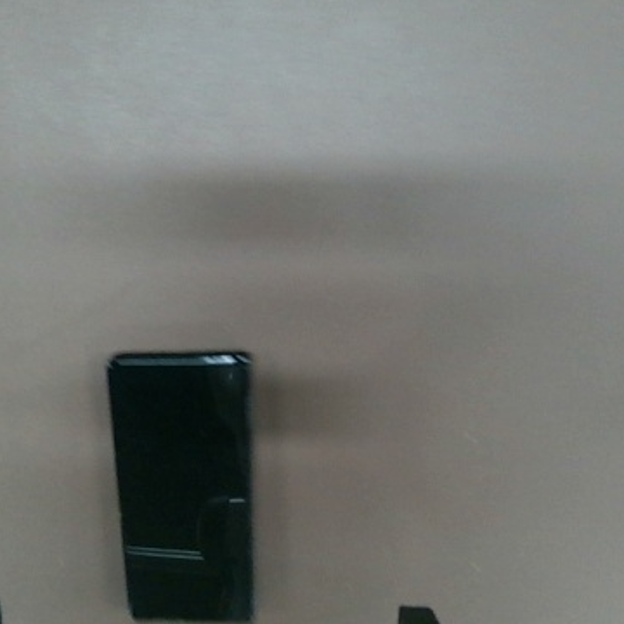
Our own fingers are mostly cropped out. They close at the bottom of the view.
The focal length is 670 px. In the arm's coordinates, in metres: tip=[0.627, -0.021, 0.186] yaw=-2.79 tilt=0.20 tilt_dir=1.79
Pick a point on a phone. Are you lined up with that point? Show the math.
Phone: at (179, 401)
Spot straight below the gripper: (234, 386)
Error right in the image ≈ -0.028 m
Error up in the image ≈ -0.008 m
Image right, in the arm's axes = (cos(yaw), sin(yaw)) = (cos(-2.79), sin(-2.79)) = (-0.939, -0.344)
Image up, in the arm's axes = (-sin(yaw), cos(yaw)) = (0.344, -0.939)
Move = error right × image right + error up × image up = -0.028 × (-0.939, -0.344) + (-0.008) × (0.344, -0.939) = (0.024, 0.017) m
Target = tip + move = (0.627, -0.021) + (0.024, 0.017) = (0.651, -0.004) m
Distance to move = √(0.024² + 0.017²) = 0.029 m
Lined up (within 0.02 m)? 0.029 ≥ 0.02, so no
